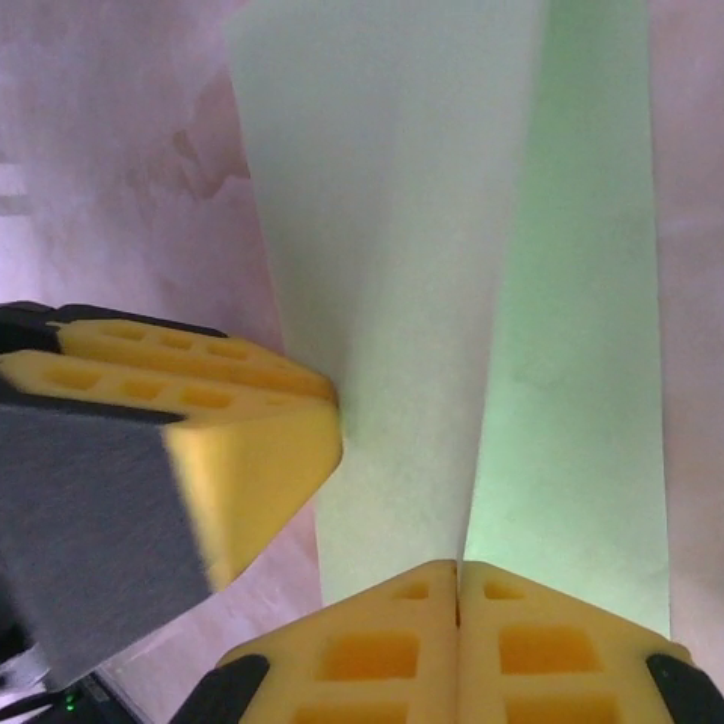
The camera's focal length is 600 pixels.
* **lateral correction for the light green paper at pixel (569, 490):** Right.
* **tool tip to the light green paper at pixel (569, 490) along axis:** 0.018 metres.
